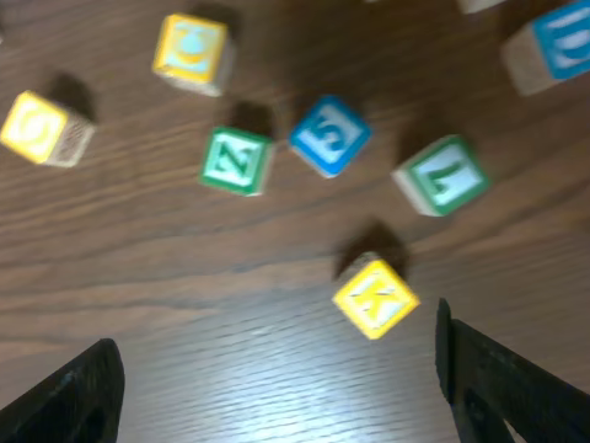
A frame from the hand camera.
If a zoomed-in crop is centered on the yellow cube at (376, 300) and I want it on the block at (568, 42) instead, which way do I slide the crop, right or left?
right
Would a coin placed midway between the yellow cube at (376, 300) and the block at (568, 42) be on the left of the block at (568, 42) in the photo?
yes
